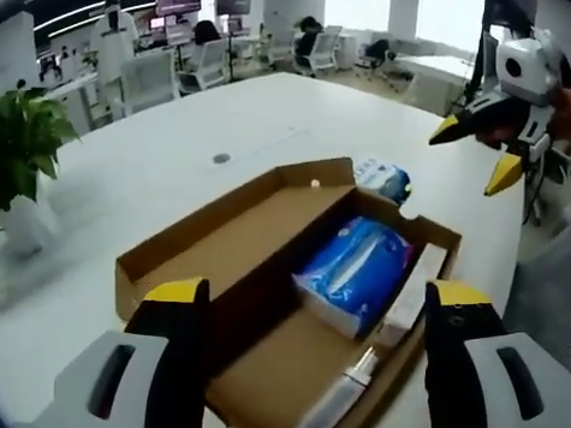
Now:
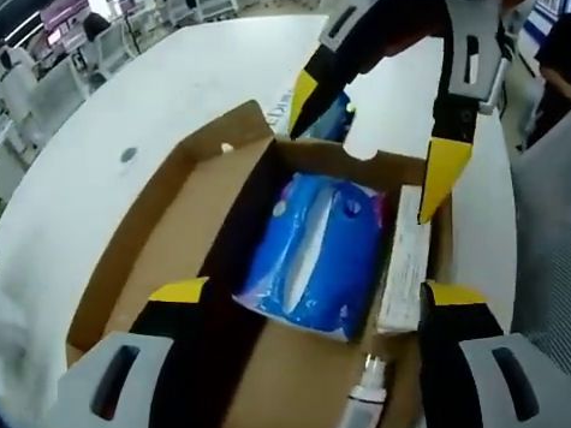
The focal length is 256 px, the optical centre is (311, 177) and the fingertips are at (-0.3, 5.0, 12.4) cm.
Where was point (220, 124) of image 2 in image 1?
[316, 166]
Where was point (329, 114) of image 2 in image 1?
[394, 185]
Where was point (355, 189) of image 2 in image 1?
[395, 237]
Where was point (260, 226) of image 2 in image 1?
[326, 239]
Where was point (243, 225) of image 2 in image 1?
[312, 236]
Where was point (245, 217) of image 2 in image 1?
[315, 231]
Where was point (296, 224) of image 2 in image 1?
[352, 244]
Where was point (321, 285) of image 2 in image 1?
[357, 283]
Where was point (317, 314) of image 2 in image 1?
[348, 300]
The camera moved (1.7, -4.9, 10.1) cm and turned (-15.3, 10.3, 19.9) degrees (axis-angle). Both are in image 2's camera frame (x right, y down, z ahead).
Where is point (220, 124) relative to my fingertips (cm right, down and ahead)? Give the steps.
Same point in image 1: (316, 166)
Lens distortion: too large to triangulate
Depth by eye ≈ 25.4 cm
Right of the camera ≈ -9.6 cm
Down from the camera ≈ -5.6 cm
Offset = (right, down, depth) - fingertips = (-9.6, -5.6, 25.4) - (-0.3, 5.0, 12.4) = (-9.3, -10.6, 13.0) cm
Between the fingers? no
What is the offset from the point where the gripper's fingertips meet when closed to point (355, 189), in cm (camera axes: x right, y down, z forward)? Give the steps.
Same point in image 1: (395, 237)
Lens distortion: small
Corrected for the turn = (395, 237) rotated by (15.3, -10.3, -19.9) degrees = (349, 145)
Parallax in y = 145 - 189 = -44 px
Pixels from centre = 145 - 177 = -32 px
Depth = (focal length * move down - pixels from centre * move ahead) / parallax = (256 * (-4.9) - (-32) * 10.1) / (-44) = (-1254.4 - (-323.2)) / (-44) = -931.2 / (-44) = 21.2 cm
Right of the camera = (x - centre x) * depth / focal length = (355 - 311) * 21.2 / 256 = 3.6 cm
Down from the camera = (y - centre y) * depth / focal length = (189 - 177) * 21.2 / 256 = 1.0 cm
Offset = (right, down, depth) - fingertips = (3.6, 1.0, 21.2) - (-0.3, 5.0, 12.4) = (3.9, -4.0, 8.8) cm
Between the fingers? no
